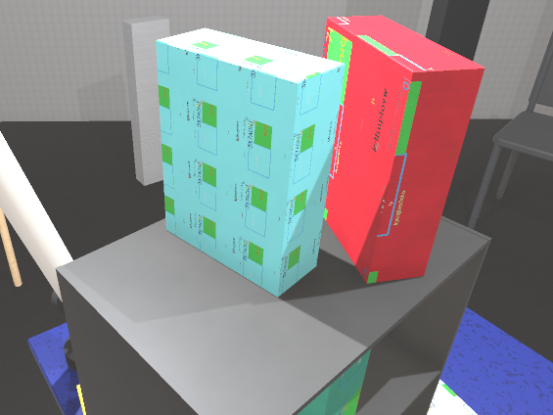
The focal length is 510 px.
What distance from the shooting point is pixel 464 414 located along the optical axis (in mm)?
795

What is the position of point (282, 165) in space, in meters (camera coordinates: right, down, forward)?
(0.004, -0.032, 0.403)

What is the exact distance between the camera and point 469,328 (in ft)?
3.470

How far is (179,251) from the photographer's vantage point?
51.8 cm

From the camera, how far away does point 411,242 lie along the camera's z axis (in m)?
0.484

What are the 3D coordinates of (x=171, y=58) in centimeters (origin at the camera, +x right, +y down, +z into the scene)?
(-9.0, -12.8, 43.3)

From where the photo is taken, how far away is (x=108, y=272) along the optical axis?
0.481 meters

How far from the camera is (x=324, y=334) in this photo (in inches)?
17.30

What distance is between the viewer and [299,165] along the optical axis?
410 mm

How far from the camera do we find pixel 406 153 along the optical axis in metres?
0.427

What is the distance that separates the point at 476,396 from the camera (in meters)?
0.920

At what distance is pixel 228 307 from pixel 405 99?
22.7 cm

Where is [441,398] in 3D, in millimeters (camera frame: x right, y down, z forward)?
(248, 290, 815)

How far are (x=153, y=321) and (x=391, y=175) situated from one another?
0.235 metres
